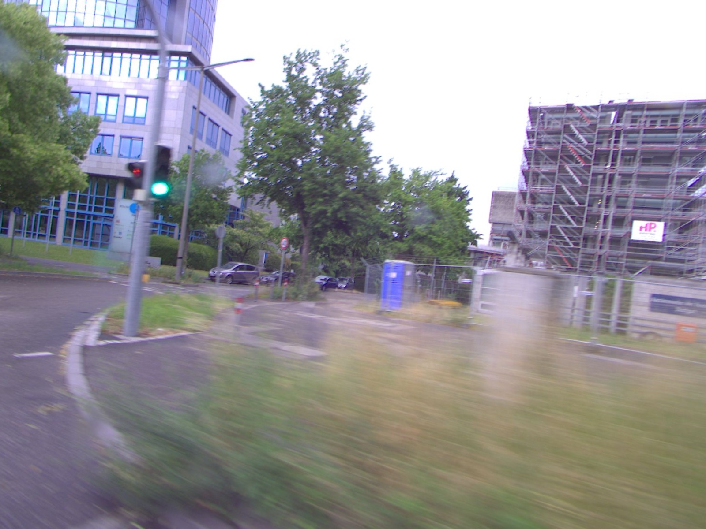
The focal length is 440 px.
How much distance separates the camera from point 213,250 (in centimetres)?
3975

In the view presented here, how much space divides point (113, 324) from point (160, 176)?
2829 millimetres

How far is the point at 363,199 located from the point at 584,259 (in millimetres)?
38573

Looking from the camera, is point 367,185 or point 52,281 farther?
point 367,185

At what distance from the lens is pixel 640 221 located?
4264 centimetres

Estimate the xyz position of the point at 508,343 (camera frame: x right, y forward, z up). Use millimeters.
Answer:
(995, 2809, -487)

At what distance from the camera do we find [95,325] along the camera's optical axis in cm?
756

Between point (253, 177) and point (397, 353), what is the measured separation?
15845 mm

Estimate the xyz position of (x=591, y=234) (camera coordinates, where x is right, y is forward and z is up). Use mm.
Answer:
(25933, 48234, 3152)

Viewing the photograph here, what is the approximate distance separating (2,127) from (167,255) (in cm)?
2228

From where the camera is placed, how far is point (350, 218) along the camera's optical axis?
2122cm

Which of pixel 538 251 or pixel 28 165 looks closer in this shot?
pixel 28 165

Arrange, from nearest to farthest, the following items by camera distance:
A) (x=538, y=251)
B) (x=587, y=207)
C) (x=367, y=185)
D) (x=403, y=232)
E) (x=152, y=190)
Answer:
(x=152, y=190) → (x=367, y=185) → (x=403, y=232) → (x=587, y=207) → (x=538, y=251)

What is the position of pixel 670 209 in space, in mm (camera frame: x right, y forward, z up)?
(32601, 45763, 5408)

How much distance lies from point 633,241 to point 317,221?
4119 centimetres

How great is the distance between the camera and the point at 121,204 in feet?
110

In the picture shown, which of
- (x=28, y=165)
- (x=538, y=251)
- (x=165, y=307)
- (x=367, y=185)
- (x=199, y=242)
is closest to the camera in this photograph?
(x=165, y=307)

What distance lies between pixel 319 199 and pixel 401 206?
16835mm

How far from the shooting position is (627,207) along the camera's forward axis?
47.3 meters

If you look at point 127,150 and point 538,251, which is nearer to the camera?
point 127,150

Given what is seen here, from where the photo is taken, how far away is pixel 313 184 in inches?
799

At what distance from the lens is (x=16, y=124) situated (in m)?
14.8

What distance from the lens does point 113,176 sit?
127ft
